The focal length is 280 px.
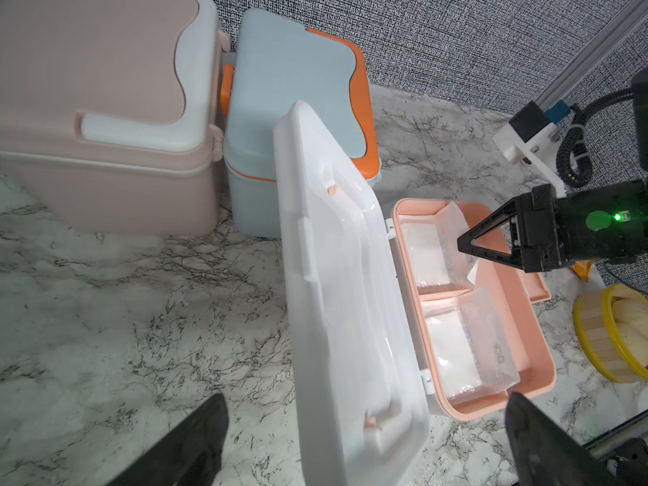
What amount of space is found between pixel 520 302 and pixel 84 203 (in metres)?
0.464

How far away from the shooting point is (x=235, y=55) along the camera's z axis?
1.105 feet

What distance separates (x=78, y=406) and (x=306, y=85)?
1.181ft

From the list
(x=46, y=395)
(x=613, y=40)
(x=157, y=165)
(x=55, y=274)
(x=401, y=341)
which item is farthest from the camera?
(x=613, y=40)

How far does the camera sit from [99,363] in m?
0.297

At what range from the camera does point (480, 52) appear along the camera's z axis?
0.604 meters

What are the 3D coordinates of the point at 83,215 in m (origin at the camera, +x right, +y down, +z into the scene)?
(-0.237, -0.025, 0.314)

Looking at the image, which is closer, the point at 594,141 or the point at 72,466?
the point at 72,466

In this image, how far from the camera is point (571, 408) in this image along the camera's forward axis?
15.46 inches

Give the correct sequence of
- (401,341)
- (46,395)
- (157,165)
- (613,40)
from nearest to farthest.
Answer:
(401,341), (157,165), (46,395), (613,40)

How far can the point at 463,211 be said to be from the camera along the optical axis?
32.9 centimetres

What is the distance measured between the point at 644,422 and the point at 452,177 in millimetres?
535

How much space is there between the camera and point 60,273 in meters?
0.321

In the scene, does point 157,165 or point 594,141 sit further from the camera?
point 594,141

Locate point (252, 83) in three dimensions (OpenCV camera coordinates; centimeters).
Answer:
(-6.6, -14.4, 28.2)

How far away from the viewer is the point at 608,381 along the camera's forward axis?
0.431 metres

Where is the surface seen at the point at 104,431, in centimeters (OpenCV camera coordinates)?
(-19.6, 16.1, 27.7)

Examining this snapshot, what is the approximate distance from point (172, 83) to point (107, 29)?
60mm

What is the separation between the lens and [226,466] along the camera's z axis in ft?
0.929

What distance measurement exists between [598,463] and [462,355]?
234 mm

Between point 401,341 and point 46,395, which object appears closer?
point 401,341

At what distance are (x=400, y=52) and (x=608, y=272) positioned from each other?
68.9 cm

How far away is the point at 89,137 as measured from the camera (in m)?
0.230
